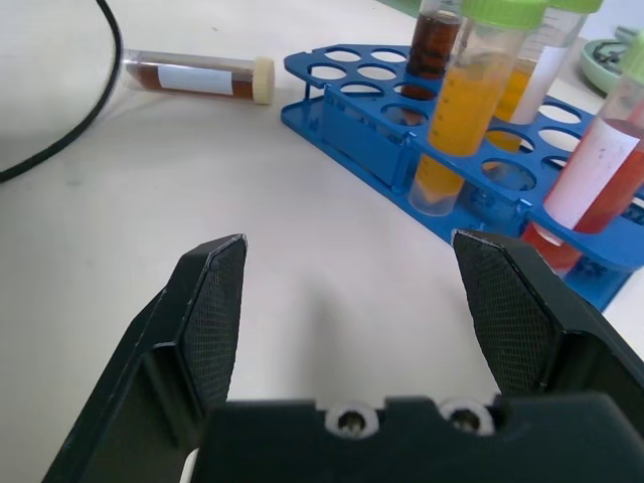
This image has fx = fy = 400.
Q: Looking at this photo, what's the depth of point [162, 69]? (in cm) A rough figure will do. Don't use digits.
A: Twenty-nine centimetres
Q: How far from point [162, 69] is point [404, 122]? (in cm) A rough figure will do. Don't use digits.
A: Eighteen centimetres
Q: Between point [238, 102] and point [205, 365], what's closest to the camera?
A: Point [205, 365]
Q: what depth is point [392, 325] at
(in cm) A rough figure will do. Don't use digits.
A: Seventeen centimetres
